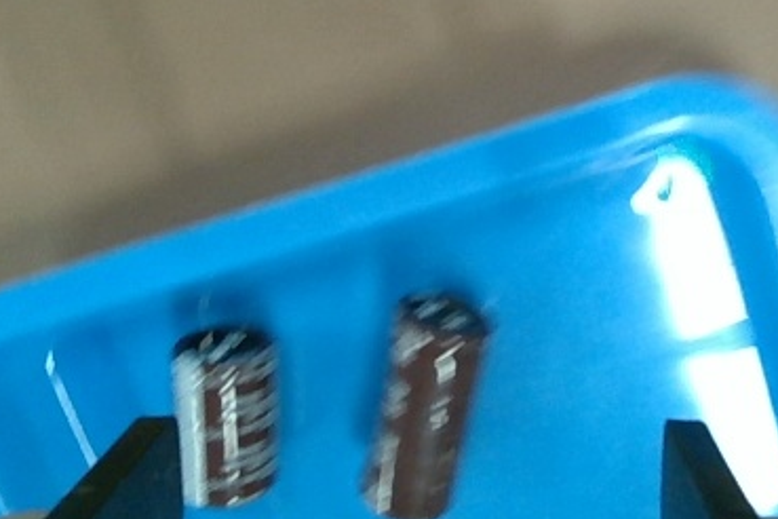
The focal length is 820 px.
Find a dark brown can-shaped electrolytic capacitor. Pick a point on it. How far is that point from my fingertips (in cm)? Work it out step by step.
Where the fingertips would meet: pixel (421, 465), depth ≈ 16.4 cm
Dark brown can-shaped electrolytic capacitor: pixel (439, 336), depth ≈ 21.8 cm
Forward = object depth - fingertip depth = 21.8 - 16.4 = 5.4 cm
Right of the fingertips ≈ 0.1 cm
Down from the fingertips ≈ -1.4 cm
Total distance = √(forward² + right² + down²) = √(5.4² + 0.1² + (-1.4)²) = 5.6 cm
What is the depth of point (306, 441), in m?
0.260
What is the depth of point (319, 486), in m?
0.263
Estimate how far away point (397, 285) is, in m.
0.247
